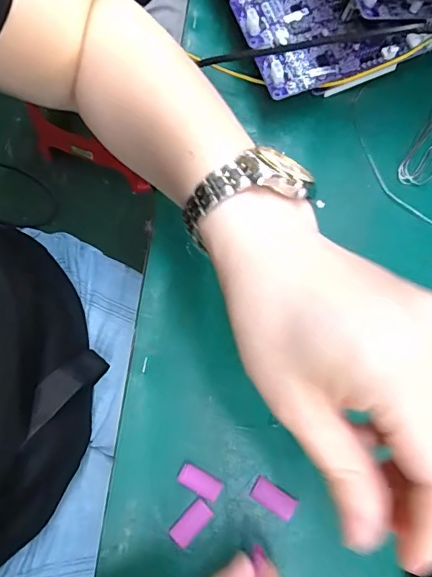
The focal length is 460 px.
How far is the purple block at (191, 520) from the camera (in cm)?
26.1
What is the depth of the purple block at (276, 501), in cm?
26.4
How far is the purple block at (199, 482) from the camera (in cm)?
26.6
